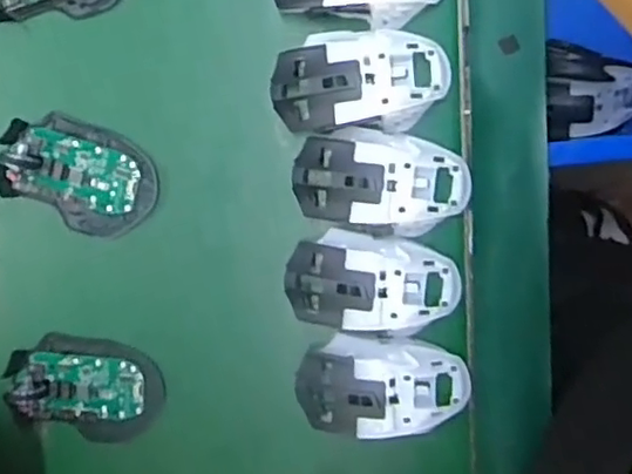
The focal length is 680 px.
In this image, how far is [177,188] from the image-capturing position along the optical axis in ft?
1.611

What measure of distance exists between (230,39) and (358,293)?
0.199 meters

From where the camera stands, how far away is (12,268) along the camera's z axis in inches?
19.97

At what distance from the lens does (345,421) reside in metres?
0.458

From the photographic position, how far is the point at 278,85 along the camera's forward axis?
46.3 centimetres

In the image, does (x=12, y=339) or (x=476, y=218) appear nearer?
(x=476, y=218)

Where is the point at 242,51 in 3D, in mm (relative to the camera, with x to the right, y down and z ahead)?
(-52, -130, 478)

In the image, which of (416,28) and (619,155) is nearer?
(416,28)

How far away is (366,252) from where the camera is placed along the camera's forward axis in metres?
0.449

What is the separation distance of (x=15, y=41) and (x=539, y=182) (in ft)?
1.244

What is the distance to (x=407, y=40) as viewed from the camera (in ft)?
1.462

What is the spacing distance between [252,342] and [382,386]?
0.106 m

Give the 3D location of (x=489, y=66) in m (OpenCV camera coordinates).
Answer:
(0.115, -0.113, 0.454)

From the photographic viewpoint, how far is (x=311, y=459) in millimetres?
493

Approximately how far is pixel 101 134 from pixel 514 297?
0.311 meters

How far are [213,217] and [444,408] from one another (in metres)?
0.208

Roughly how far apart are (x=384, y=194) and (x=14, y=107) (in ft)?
0.900

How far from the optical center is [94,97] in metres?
0.489

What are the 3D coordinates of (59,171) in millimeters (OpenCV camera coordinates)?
(-183, -46, 489)

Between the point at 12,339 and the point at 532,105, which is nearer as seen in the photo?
the point at 532,105

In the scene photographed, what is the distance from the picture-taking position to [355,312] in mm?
450
